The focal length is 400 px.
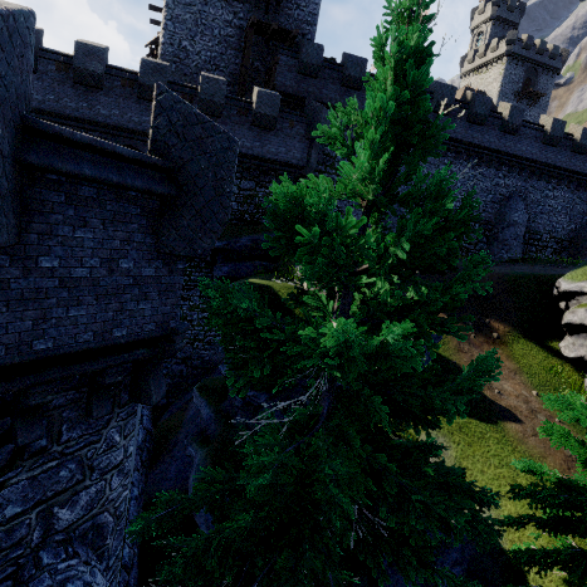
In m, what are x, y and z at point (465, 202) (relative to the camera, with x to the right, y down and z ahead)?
(2.33, -1.22, 5.61)

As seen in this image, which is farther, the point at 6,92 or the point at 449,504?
the point at 449,504

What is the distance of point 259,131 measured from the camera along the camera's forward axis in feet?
74.6

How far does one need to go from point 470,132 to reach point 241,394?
98.2 feet

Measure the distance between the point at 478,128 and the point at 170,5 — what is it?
22.3 m

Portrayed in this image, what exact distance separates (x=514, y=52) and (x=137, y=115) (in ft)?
212

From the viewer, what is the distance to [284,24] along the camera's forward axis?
88.2ft

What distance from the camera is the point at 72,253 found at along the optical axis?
464 cm

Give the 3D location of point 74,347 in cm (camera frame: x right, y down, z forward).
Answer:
(-274, 68, 490)

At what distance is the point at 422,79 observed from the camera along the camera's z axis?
18.0 ft

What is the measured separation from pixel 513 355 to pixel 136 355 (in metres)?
17.6

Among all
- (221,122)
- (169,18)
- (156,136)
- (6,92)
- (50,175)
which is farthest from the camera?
(169,18)

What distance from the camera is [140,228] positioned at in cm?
545

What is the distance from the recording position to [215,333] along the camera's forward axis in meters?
24.6

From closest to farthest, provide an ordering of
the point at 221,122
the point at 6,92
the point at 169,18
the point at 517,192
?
1. the point at 6,92
2. the point at 221,122
3. the point at 169,18
4. the point at 517,192

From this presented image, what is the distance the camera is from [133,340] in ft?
18.8

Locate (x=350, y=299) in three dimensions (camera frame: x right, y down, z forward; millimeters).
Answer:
(881, 107, 6411)

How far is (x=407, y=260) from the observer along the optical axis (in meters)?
5.49

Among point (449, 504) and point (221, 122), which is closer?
point (449, 504)

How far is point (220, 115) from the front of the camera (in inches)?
853

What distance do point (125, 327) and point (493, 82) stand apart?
75964mm

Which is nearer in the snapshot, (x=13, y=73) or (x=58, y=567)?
(x=13, y=73)

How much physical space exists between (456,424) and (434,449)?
592cm
